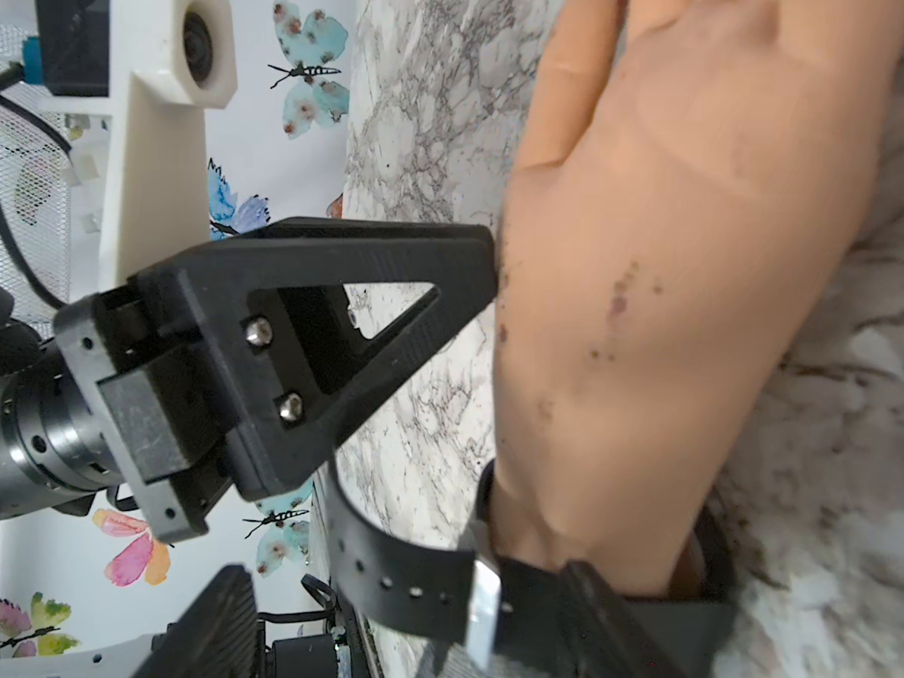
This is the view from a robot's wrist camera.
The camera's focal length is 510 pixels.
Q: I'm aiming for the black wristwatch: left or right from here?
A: right
